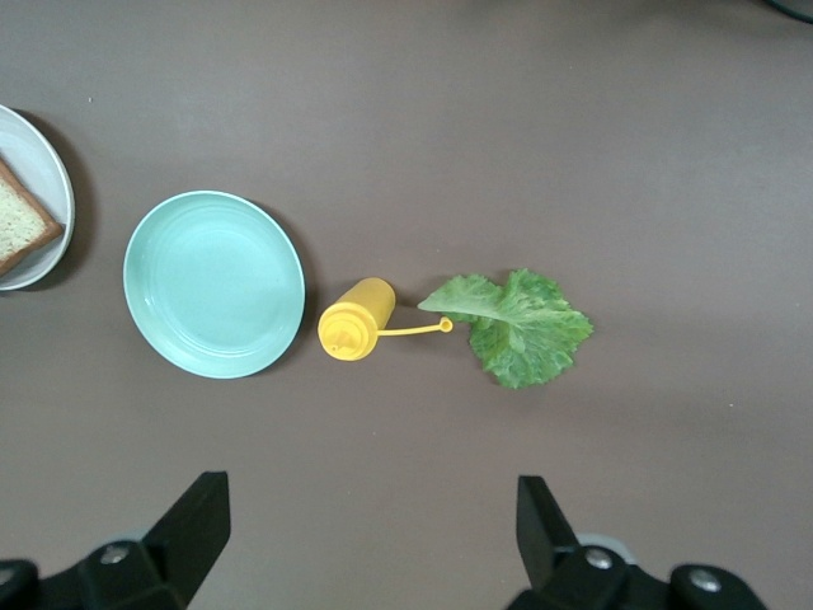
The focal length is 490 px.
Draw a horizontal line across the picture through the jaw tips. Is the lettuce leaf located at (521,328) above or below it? Above.
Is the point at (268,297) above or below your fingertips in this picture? Above.
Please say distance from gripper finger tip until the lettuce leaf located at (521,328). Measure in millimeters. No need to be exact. 353 mm.
